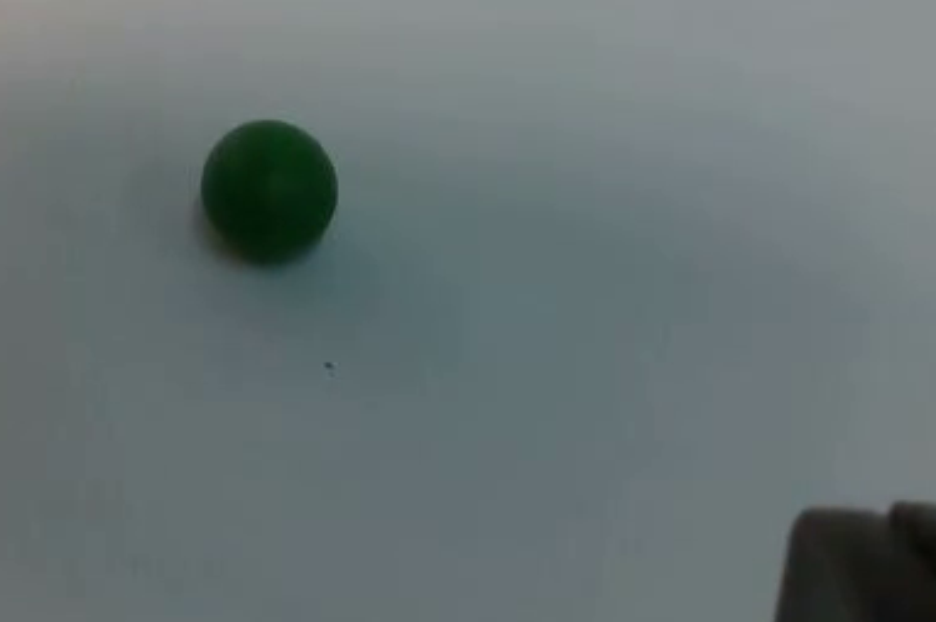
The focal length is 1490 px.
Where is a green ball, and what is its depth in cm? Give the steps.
Pixel: (268, 179)
Edge pixels: (220, 142), (317, 238)
Apparent size = √((317 - 220)² + (238 - 142)²) = 136 px
Actual size ≈ 4.5 cm
Distance from the camera = focal length · actual size / apparent size = 1490 · 4.5 / 136 = 49.3 cm
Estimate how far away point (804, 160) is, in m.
0.541
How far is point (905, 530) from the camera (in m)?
0.114
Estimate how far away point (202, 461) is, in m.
0.446
